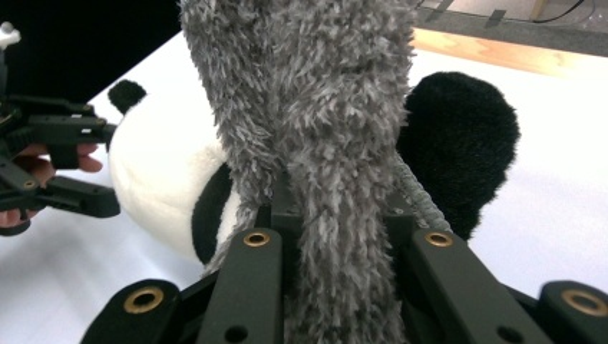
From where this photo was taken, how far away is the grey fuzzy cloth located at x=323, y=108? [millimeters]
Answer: About 72 millimeters from the camera.
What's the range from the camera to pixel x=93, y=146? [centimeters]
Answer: About 26.0 centimeters from the camera.
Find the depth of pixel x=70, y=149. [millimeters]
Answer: 250 millimeters, roughly.
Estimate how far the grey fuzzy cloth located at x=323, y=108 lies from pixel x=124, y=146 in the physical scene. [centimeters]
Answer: approx 15.5 centimeters
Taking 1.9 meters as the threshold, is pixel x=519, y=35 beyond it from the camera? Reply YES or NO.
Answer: NO
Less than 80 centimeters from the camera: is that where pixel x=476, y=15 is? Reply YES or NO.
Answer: NO
